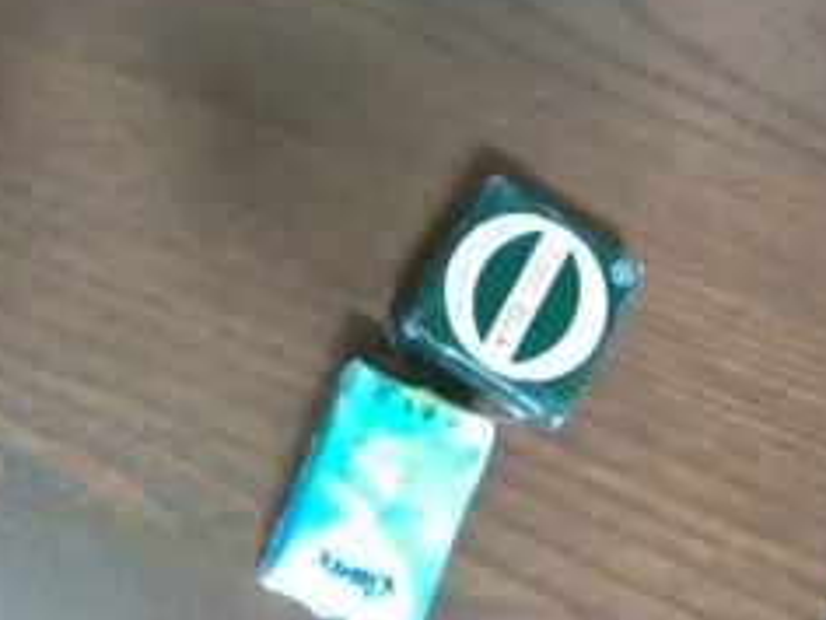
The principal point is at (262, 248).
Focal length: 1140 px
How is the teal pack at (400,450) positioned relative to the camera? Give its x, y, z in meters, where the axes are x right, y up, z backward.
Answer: (0.042, -0.064, -0.355)
